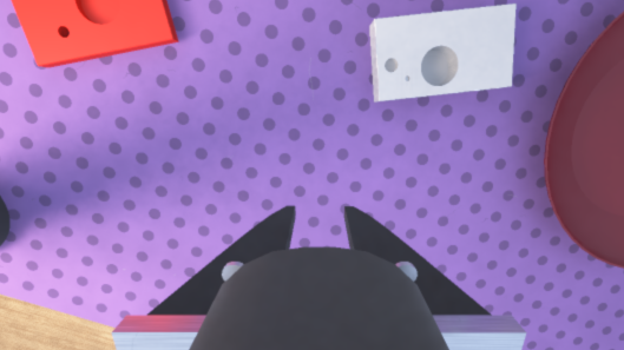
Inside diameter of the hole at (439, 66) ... 3.2 cm
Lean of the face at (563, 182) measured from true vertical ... 66 deg
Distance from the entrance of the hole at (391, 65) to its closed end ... 0.6 cm
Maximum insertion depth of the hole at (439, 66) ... 1.8 cm
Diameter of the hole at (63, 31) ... 0.9 cm
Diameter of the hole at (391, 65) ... 1.1 cm
